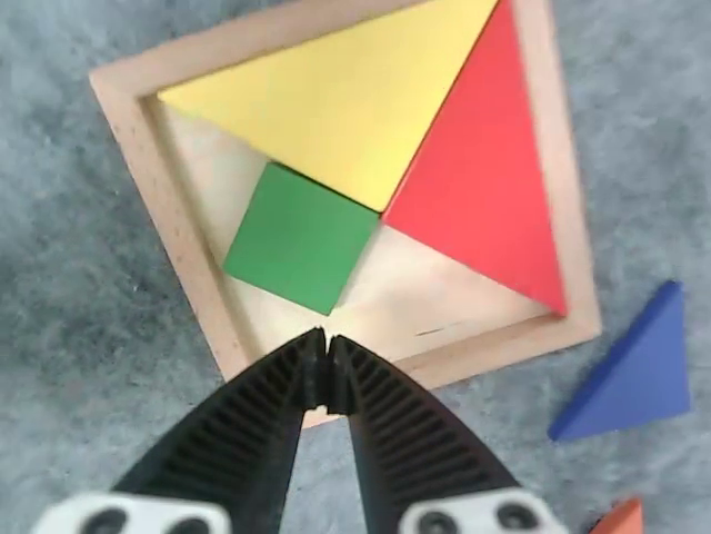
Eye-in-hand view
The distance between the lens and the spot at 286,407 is 4.0 inches.
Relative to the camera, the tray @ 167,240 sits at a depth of 5.7 inches.
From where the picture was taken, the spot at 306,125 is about 5.4 inches away.
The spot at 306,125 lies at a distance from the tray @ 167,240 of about 2.1 inches.
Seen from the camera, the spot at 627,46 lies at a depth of 5.8 inches.
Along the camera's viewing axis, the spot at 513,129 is 5.7 inches out.
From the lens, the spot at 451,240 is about 6.0 inches away.
